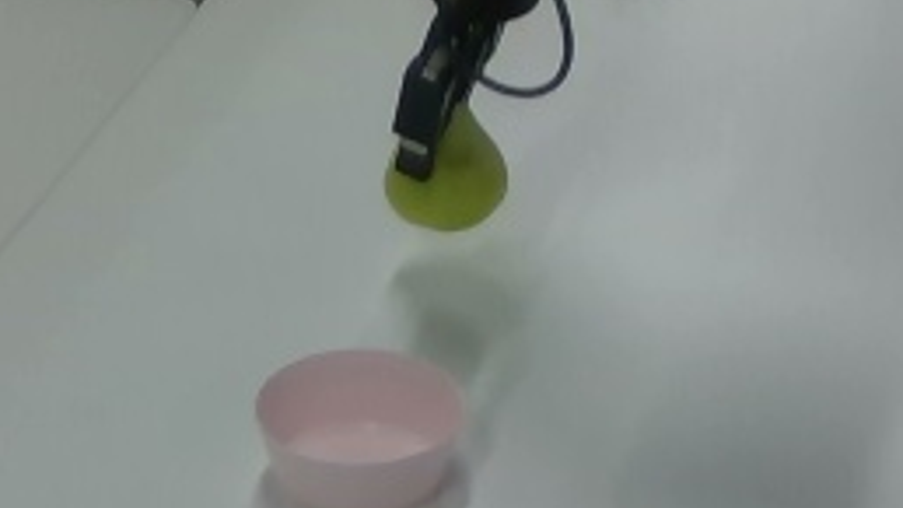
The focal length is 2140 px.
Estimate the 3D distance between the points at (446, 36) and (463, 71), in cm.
3.1
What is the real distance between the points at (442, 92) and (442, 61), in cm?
2.0
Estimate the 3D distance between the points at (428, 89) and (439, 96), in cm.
0.7
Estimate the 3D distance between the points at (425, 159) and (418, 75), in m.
0.089
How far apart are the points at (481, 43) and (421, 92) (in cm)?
5.2
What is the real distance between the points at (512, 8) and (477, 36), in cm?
4.0
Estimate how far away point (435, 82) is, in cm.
122.6
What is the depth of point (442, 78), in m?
1.223
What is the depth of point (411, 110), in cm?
125.1
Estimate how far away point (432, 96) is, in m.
1.233
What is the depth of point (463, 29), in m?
1.229
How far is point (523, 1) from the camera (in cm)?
121.9
